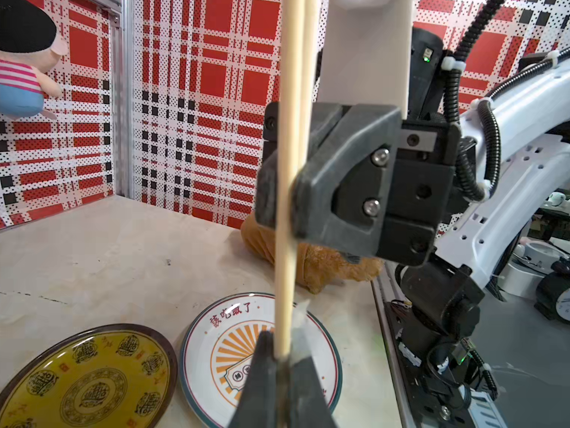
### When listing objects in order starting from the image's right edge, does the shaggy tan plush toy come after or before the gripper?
Before.

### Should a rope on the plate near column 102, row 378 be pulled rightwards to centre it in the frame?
Yes.

